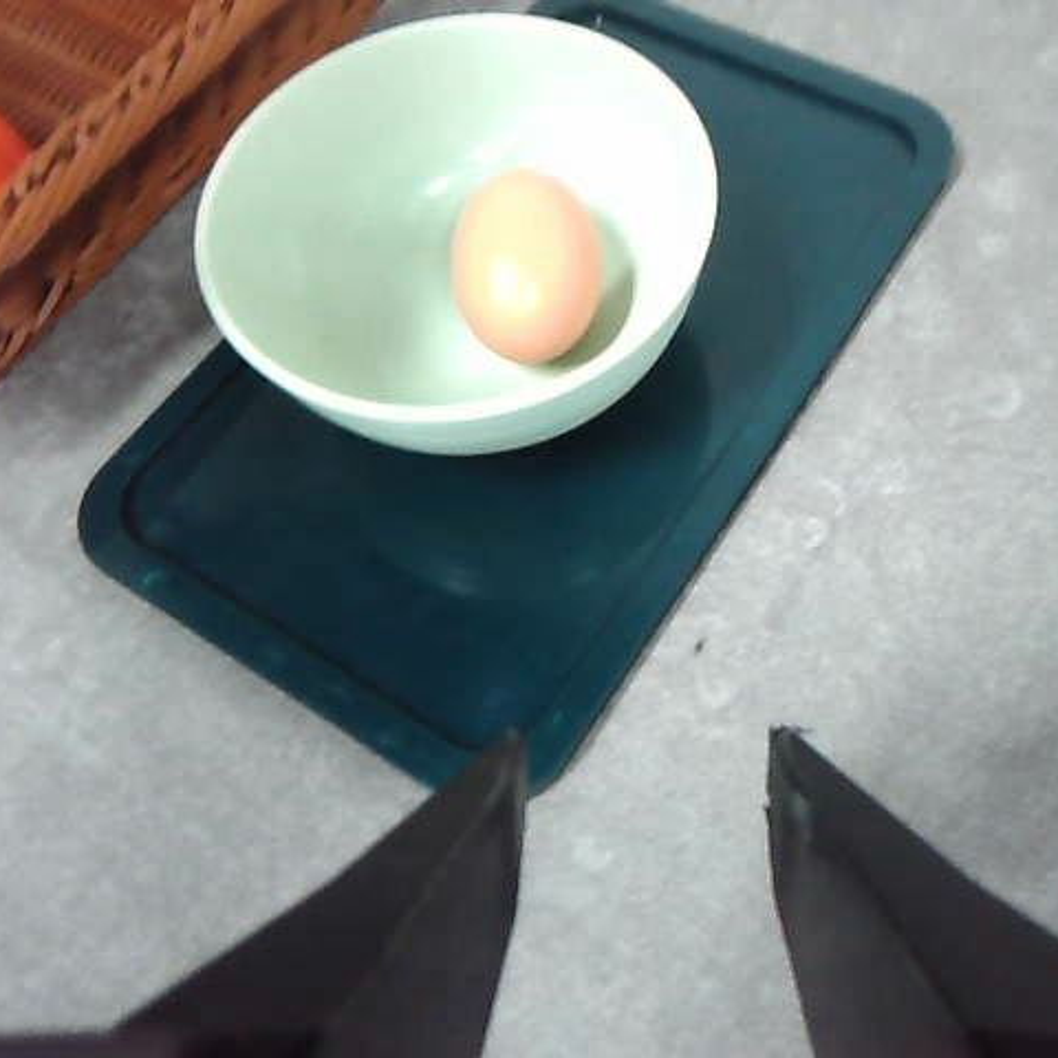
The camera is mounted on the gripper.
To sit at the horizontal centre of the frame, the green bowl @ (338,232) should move right.
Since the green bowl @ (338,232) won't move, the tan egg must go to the left in the image to meet it.
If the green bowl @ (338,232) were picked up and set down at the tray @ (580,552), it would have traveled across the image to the right.
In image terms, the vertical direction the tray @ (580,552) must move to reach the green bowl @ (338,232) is up.
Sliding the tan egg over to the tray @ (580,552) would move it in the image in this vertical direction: down.
